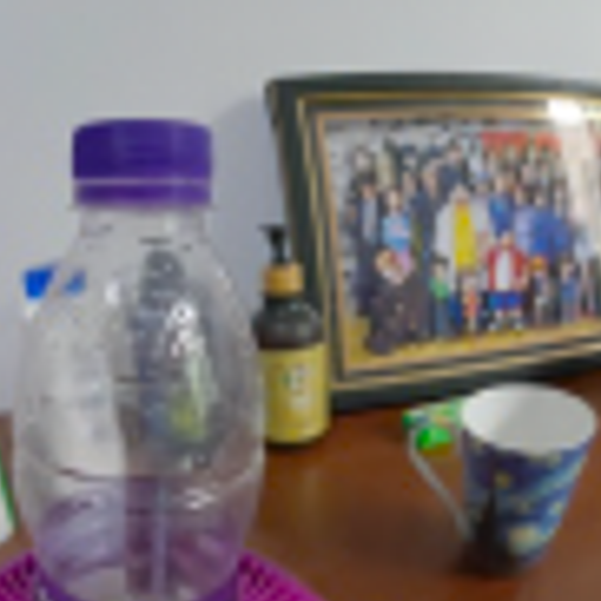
What's the z-distance of the small cup at pixel (531,465) from the camera?
=> 301 mm.
What's the additional depth of point (366,399) compared with the small dark bottle at pixel (293,340)?
=> 93 mm.
As seen in the photo, which lies farther from the camera: point (16,208) or point (531,538)?
=> Point (16,208).
Looking at this photo, what's the depth of point (221,16)?
=> 581 mm.
How far off is the small dark bottle at pixel (293,340) from the small cup at pixel (531,465)?
=> 253 mm.
